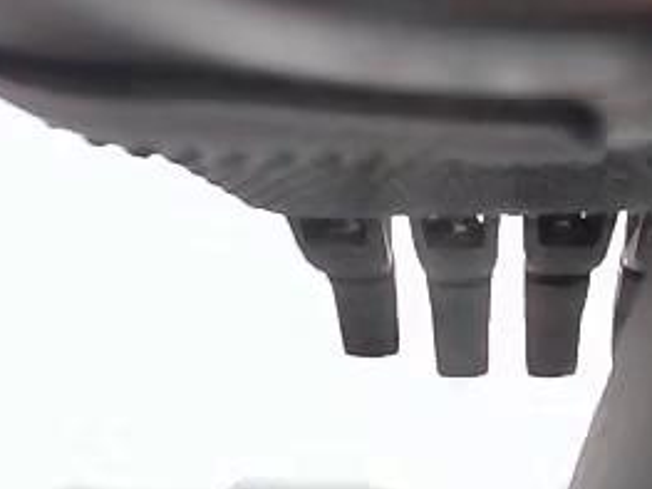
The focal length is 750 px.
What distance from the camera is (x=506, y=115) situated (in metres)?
0.06

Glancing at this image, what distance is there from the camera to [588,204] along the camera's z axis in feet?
0.26

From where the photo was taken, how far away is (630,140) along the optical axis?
61mm

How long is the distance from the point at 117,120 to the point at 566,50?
0.118 ft

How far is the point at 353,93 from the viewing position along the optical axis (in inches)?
2.37

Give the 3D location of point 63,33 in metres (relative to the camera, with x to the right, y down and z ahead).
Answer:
(-0.017, -0.014, 0.062)

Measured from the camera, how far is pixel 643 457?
0.182ft

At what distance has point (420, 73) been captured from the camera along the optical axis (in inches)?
2.27

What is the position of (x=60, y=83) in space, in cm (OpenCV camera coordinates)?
(-1.9, -1.1, 6.6)

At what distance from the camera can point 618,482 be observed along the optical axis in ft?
0.19

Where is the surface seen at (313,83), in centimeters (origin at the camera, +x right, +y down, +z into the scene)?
(0.0, -1.2, 6.0)

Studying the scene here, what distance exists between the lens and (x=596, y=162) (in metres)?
0.07

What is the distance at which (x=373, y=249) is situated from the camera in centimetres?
13.7
